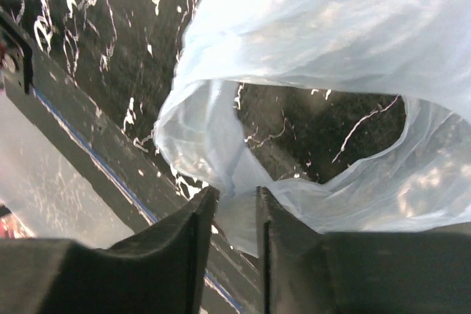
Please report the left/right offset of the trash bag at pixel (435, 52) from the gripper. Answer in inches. 3.5 right
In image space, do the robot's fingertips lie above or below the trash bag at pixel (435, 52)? below
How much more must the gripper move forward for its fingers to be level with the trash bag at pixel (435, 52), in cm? 3.1
